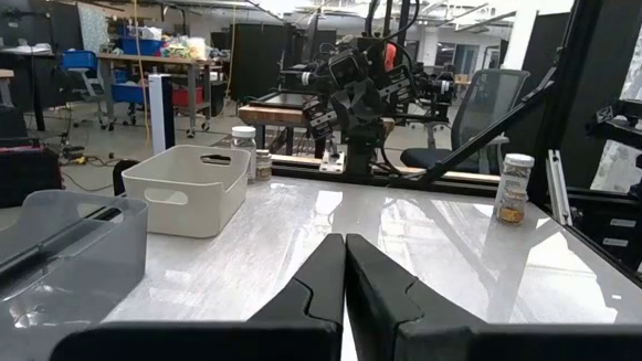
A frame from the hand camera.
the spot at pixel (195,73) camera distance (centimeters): 414.1
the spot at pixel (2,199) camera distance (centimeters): 239.0
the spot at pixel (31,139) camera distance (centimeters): 262.9
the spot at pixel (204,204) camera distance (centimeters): 46.7
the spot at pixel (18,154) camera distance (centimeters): 238.0
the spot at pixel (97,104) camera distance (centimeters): 429.6
